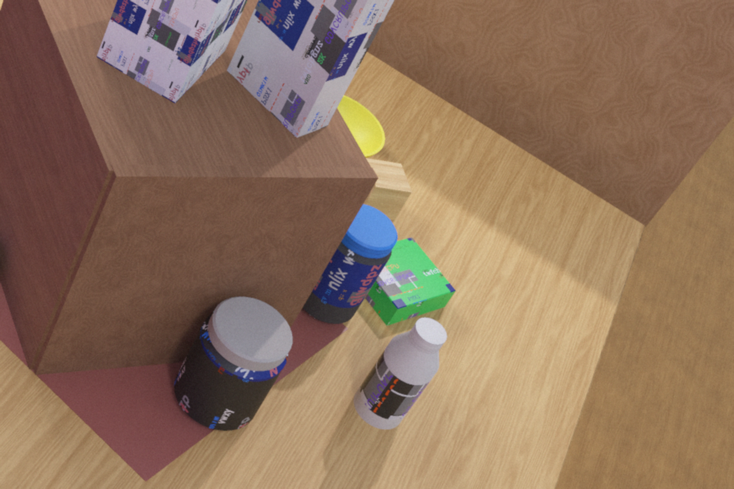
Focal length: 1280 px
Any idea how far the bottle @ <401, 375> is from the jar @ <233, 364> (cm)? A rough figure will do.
approximately 17cm
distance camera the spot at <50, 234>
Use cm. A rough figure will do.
approximately 100cm
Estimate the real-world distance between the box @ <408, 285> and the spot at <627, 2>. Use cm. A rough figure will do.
approximately 48cm
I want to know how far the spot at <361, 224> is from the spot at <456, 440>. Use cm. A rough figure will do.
approximately 22cm
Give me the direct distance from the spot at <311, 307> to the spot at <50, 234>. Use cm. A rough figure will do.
approximately 30cm
